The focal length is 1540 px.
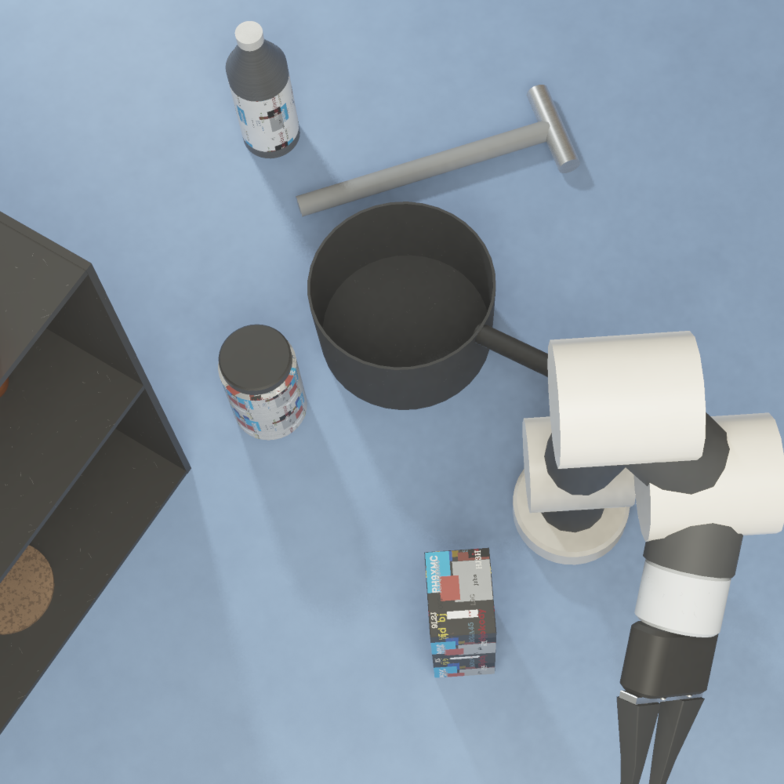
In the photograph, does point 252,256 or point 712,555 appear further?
point 252,256

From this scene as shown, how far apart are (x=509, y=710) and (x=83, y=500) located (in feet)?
1.665

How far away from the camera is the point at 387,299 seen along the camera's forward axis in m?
1.746

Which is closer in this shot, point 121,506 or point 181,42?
point 121,506

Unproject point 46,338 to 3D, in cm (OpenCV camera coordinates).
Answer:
(-33.3, -5.2, 148.3)

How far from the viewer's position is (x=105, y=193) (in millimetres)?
1825

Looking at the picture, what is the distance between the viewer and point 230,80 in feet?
5.617

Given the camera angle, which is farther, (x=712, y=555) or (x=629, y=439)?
(x=712, y=555)

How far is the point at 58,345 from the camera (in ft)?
4.854

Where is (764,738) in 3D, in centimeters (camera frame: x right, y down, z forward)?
(37.1, 34.5, 153.5)

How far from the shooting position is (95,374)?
1.465 meters

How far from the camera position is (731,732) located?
1.539 m

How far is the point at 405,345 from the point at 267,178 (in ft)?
0.908

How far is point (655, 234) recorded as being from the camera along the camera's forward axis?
1.766 meters

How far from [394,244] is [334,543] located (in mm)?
351

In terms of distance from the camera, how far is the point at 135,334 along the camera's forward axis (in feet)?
5.739

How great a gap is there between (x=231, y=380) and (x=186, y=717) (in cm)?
34.7
